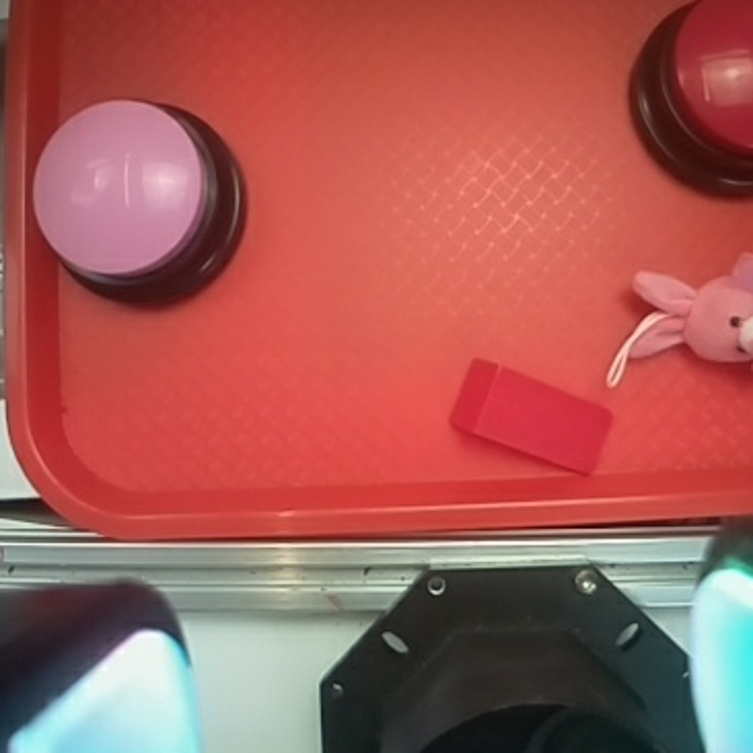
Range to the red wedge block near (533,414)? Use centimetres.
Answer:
I'd say 28.2 cm.
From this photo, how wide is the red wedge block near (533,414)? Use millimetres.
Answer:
Approximately 32 mm.
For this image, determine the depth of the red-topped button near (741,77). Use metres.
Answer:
Close to 0.264 m.
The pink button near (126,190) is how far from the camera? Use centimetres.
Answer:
Roughly 25.9 cm.
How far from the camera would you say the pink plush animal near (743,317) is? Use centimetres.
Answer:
Maybe 26.6 cm.
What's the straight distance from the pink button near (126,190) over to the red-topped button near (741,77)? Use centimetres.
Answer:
Best guess: 24.7 cm.
